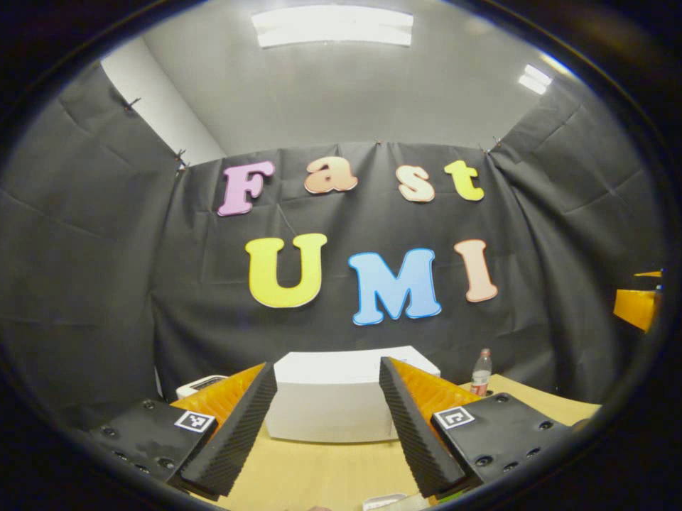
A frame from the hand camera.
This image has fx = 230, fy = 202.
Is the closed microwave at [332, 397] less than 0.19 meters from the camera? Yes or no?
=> no
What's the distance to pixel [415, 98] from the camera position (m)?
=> Looks like 1.597 meters.
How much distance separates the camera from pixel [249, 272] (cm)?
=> I'd say 86.7 centimeters.
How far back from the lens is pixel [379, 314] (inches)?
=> About 33.3 inches.
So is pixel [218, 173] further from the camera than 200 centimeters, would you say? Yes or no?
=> no
